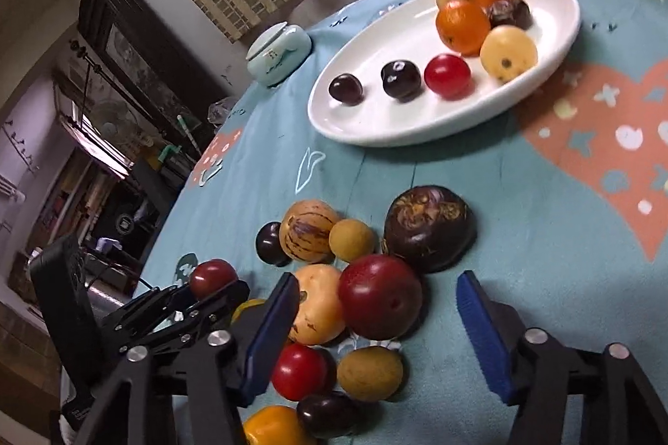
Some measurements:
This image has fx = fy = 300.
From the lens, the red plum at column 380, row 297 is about 121 millimetres away.
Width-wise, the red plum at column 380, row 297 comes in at 37 millimetres.
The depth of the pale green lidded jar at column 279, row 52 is 484 millimetres.
